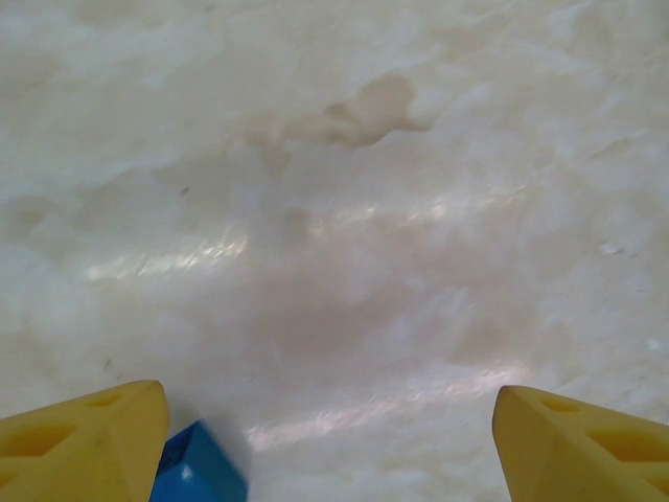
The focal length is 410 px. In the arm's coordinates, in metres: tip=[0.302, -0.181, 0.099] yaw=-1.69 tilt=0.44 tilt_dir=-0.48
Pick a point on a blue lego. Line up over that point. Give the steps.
Blue lego: pixel (195, 473)
Where the gripper would land: (298, 323)
Gap right in the image ~ -0.040 m
Gap up in the image ~ -0.049 m
Image right, in the arm's axes = (cos(yaw), sin(yaw)) = (cos(-1.69), sin(-1.69)) = (-0.119, -0.993)
Image up, in the arm's axes = (-sin(yaw), cos(yaw)) = (0.993, -0.119)
Move = gap right * image right + gap up * image up = -0.040 * (-0.119, -0.993) + (-0.049) * (0.993, -0.119) = (-0.044, 0.046) m
Goal = tip + move = (0.302, -0.181) + (-0.044, 0.046) = (0.258, -0.135) m
Length of the move = sqrt((-0.044)**2 + 0.046**2) = 0.064 m
Lined up before moving (within 0.02 m)? 0.064 >= 0.02, so no
